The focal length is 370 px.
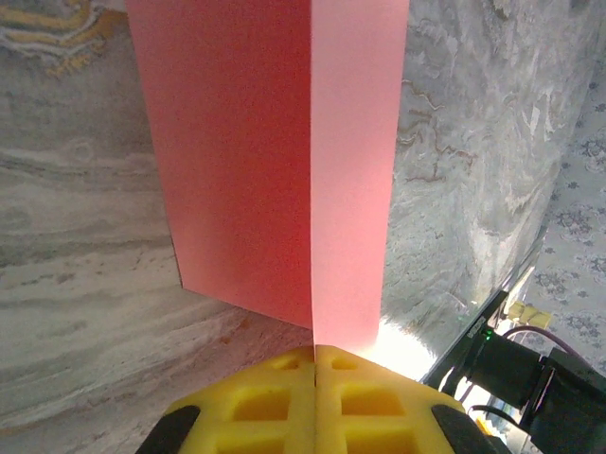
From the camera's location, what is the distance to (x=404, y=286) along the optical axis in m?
0.21

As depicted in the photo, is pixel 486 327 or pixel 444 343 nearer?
pixel 444 343

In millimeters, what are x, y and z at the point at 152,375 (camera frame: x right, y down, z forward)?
(-42, 40, 100)

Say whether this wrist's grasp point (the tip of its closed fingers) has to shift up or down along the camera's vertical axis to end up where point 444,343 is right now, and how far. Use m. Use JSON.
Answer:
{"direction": "down", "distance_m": 0.071}

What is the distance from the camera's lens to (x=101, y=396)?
90mm

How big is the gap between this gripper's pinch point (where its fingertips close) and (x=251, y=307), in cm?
2.2

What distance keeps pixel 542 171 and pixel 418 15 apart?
0.36m

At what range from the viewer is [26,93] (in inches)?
2.38

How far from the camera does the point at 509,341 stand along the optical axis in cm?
38.8

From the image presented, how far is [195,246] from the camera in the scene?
0.09 meters

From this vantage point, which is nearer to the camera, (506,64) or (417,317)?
(506,64)

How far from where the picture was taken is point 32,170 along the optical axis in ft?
0.21

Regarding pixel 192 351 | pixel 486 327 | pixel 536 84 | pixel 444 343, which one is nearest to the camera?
pixel 192 351

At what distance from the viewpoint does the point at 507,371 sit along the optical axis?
1.202ft

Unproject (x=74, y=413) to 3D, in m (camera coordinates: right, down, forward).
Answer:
(-0.055, 0.044, 0.086)

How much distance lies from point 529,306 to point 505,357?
215mm

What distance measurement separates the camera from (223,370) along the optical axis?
12.1 centimetres

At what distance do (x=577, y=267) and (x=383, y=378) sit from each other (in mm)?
673

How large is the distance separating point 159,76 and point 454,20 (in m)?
0.14

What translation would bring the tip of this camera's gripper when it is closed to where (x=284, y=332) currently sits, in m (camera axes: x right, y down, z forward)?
(-0.010, 0.004, 0.047)

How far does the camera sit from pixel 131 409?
9.8cm

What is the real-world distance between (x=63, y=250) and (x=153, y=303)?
2.6 centimetres

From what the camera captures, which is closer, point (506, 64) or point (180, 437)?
point (180, 437)

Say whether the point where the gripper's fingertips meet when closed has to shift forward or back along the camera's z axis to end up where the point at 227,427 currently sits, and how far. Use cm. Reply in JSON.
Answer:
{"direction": "back", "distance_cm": 3.5}

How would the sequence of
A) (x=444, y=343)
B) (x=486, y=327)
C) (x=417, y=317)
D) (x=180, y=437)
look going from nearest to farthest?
(x=180, y=437), (x=417, y=317), (x=444, y=343), (x=486, y=327)

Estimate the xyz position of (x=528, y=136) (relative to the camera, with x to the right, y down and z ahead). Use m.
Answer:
(0.192, -0.079, 0.319)
